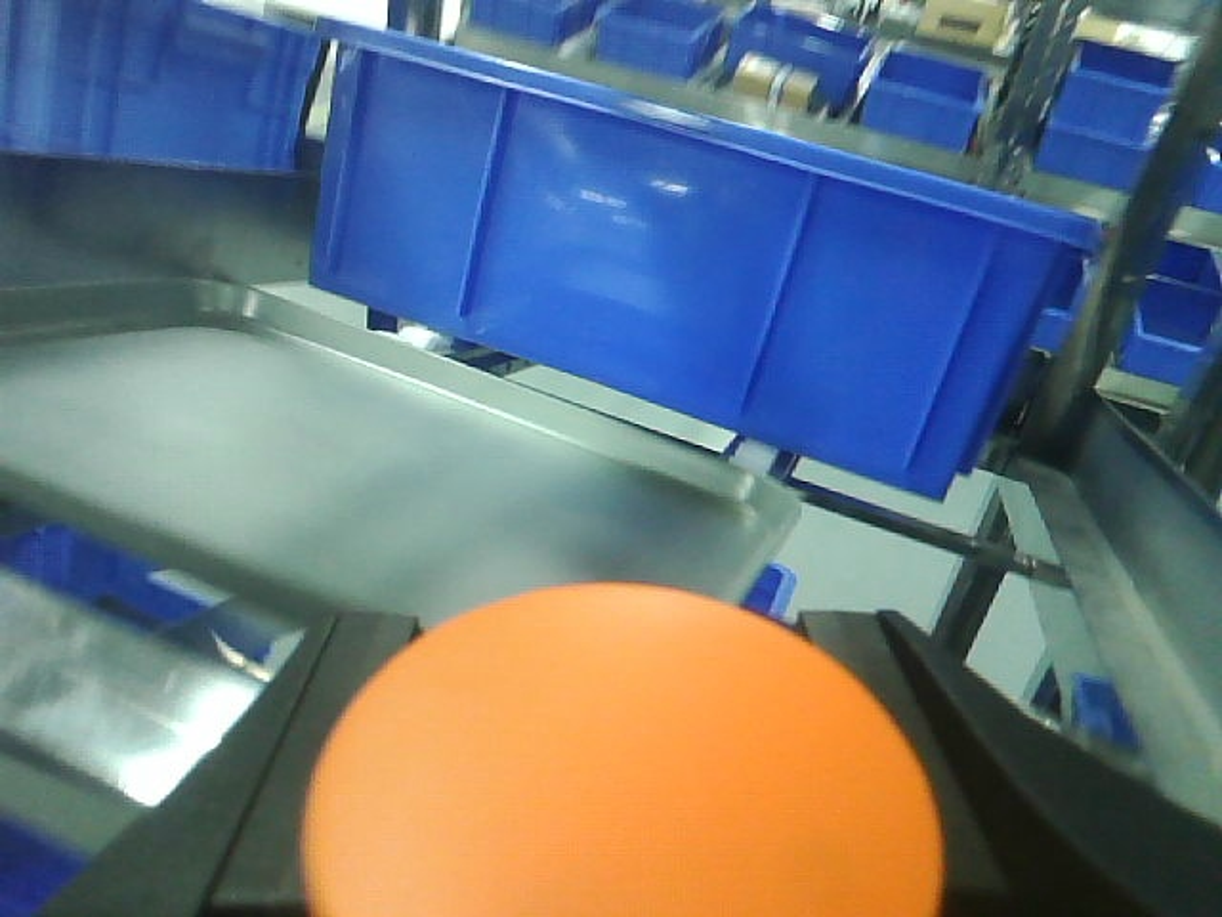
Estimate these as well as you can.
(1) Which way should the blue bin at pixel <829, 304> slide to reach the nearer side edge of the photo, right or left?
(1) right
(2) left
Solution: 1
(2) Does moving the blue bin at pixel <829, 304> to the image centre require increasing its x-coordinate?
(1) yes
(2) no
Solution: 2
